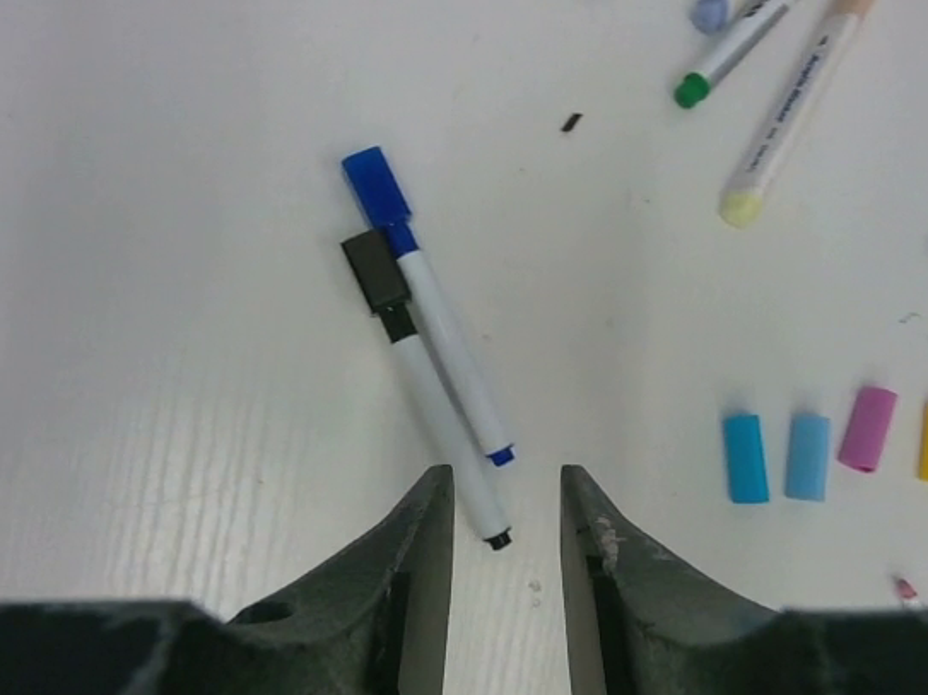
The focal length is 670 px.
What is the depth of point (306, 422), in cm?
20.0
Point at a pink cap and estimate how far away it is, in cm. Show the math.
Position in the image: (872, 412)
Edge pixels: (855, 469), (880, 387)
Size in the image = √((880 − 855)² + (469 − 387)²) = 86 px
Actual size ≈ 3.2 cm
Distance from the camera = focal length × actual size / size in the image = 670 × 3.2 / 86 = 24.9 cm
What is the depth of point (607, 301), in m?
0.226
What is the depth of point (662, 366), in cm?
22.9
